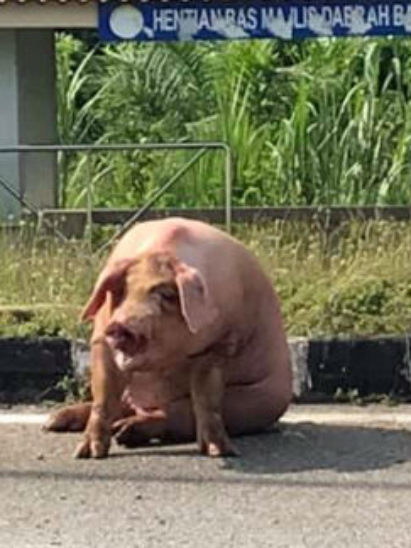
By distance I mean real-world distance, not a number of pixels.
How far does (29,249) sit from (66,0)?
4837 mm

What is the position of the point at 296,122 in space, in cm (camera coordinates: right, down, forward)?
(70, -116, 1457)

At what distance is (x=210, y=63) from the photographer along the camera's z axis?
1719 centimetres

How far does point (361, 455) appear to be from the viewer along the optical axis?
23.2 ft

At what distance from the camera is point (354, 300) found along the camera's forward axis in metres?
8.91

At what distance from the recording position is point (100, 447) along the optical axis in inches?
276

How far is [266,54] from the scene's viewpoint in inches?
668

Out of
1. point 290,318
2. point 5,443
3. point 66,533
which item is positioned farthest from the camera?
point 290,318

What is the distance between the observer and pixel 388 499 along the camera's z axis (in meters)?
6.36

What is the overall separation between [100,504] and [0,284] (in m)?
3.63

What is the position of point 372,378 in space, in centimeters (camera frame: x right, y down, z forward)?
(74, 46, 840)

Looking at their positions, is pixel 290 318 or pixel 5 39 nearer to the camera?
pixel 290 318

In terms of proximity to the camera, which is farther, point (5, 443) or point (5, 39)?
point (5, 39)

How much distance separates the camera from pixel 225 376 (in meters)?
7.30

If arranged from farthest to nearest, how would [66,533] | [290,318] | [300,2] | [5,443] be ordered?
1. [300,2]
2. [290,318]
3. [5,443]
4. [66,533]

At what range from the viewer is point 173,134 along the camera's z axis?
15909 millimetres

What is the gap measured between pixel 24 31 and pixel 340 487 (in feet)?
31.6

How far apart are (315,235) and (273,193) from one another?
3547 mm

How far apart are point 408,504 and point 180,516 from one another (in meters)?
0.77

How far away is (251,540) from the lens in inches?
229

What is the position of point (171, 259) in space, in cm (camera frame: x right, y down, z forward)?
(-12, -5, 690)

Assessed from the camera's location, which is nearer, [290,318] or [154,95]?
[290,318]

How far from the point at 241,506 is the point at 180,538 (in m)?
0.49
